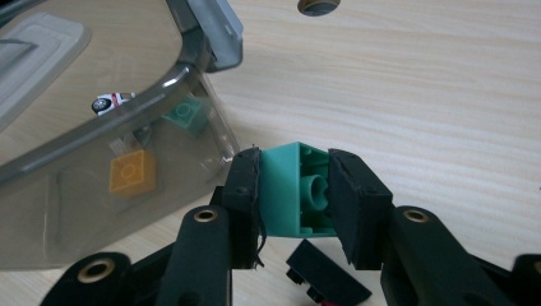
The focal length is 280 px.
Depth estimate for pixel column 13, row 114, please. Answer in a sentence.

Along the camera's viewing axis, pixel column 13, row 114 is 35.1 cm out.

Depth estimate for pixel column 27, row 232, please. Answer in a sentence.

Along the camera's viewing axis, pixel column 27, row 232 is 16.9 cm out.

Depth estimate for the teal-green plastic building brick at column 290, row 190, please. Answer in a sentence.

Along the camera's viewing axis, the teal-green plastic building brick at column 290, row 190 is 9.1 cm out.

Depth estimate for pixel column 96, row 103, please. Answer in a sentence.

Along the camera's viewing axis, pixel column 96, row 103 is 25.1 cm out.

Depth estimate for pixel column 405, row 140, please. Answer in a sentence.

Along the camera's viewing axis, pixel column 405, row 140 is 22.0 cm out.

